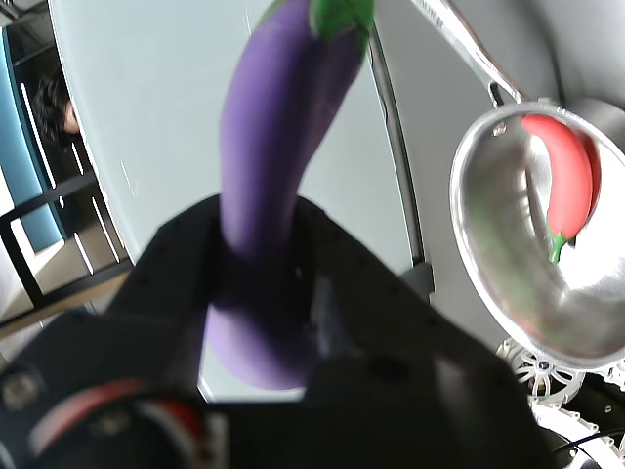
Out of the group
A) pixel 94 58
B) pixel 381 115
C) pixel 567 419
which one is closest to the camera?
pixel 567 419

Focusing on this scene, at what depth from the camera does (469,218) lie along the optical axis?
356 millimetres

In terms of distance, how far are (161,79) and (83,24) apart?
0.417 ft

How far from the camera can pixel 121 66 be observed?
16.24 inches

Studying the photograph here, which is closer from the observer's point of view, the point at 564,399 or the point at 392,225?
the point at 564,399

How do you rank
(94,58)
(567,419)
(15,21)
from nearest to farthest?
(567,419) → (94,58) → (15,21)

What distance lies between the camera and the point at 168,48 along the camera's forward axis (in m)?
0.429

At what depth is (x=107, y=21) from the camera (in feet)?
1.273

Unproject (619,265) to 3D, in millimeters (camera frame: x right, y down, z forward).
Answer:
(285, 25, 284)

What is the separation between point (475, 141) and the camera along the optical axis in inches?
12.08

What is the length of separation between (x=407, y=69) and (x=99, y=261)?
3.404 meters

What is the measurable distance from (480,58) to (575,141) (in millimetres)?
103

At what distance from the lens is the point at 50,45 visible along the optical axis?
2.231 m

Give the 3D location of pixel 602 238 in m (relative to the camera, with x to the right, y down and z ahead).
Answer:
(0.271, 0.001, 0.298)

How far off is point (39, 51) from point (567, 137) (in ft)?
10.155

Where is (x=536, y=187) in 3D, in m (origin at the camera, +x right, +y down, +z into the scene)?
(0.224, -0.048, 0.350)

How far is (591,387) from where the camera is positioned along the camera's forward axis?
33.0 cm

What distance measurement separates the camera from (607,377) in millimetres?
316

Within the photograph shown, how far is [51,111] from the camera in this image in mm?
949

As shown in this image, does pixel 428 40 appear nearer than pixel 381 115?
Yes

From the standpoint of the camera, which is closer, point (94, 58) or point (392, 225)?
point (94, 58)

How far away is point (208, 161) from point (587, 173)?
16.02 inches

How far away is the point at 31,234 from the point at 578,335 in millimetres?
3828
